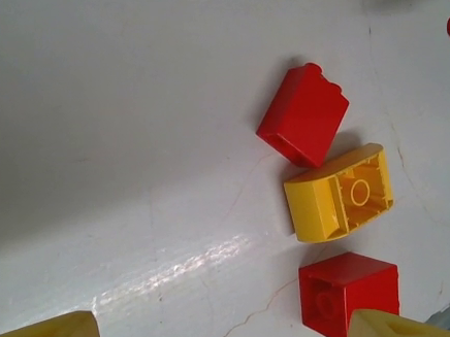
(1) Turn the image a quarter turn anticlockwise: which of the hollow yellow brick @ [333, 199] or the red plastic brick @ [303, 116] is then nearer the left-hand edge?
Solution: the red plastic brick
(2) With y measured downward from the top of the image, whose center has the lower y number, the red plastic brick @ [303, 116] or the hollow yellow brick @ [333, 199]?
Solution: the red plastic brick
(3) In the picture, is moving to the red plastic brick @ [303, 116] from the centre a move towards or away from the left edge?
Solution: away from
